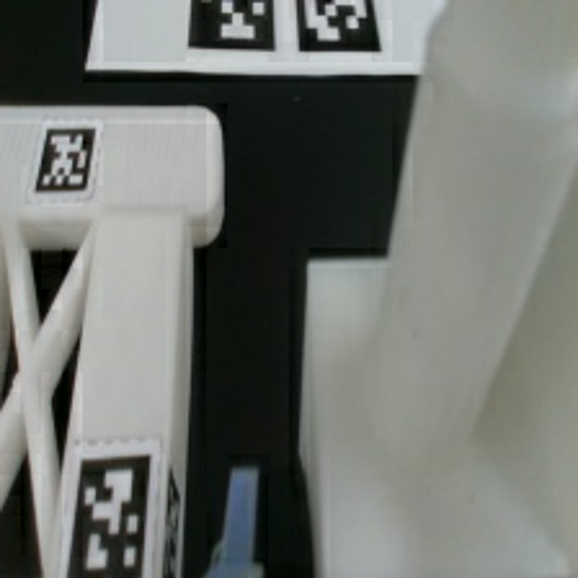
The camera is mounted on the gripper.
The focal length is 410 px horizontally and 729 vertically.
The distance from the surface at [354, 197] to the surface at [290, 414] is 2.8in.
The range from the camera to the surface at [290, 414] is 6.3in.
By my estimate, the surface at [383, 76] is 9.0in from the camera.
